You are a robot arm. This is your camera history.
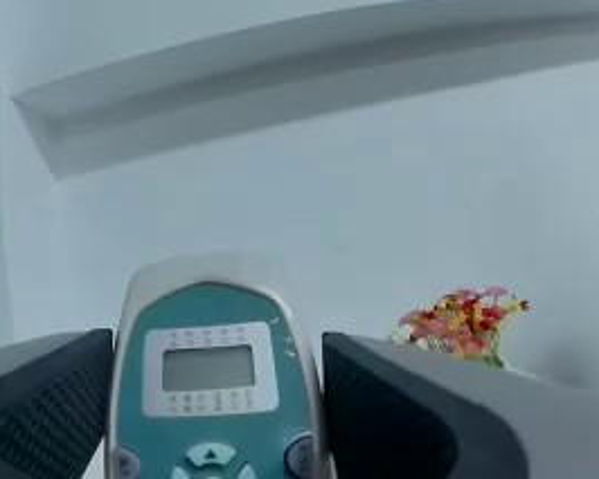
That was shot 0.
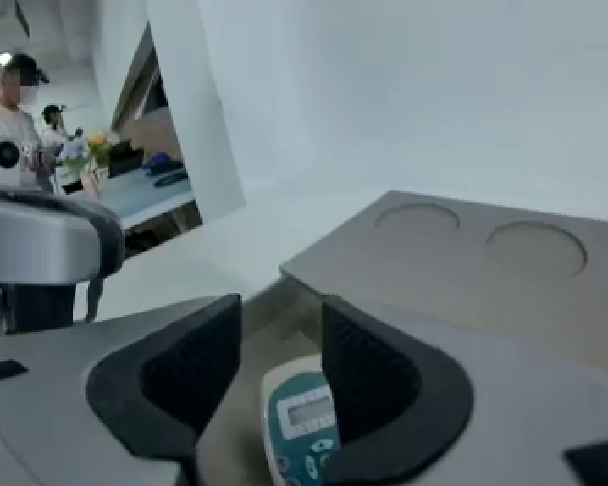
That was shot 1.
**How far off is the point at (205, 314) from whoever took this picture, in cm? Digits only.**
9.1

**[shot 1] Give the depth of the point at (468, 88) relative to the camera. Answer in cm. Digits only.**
29.6

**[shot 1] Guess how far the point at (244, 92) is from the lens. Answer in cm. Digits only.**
44.6

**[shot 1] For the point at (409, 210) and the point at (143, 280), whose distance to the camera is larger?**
point at (143, 280)

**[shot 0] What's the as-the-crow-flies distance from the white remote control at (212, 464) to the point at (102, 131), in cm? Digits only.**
78.5

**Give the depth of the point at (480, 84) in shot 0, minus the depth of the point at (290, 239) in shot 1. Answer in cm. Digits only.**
41.0

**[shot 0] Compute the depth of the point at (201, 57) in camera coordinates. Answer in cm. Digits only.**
60.1

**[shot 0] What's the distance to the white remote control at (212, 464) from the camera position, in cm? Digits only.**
7.6

